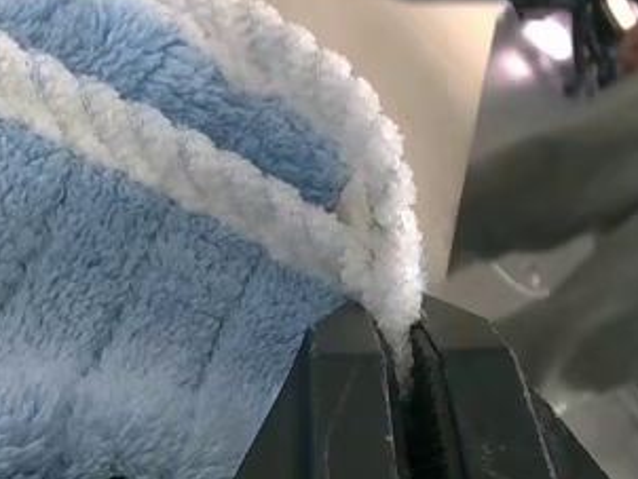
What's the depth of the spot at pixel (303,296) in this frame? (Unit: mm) 109 millimetres
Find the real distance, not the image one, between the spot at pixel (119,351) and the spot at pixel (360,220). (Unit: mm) 33 millimetres
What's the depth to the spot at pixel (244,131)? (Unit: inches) 4 inches
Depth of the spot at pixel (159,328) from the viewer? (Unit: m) 0.10 metres
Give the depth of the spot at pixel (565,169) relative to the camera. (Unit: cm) 97 centimetres
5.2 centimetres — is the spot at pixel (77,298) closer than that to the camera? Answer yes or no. no
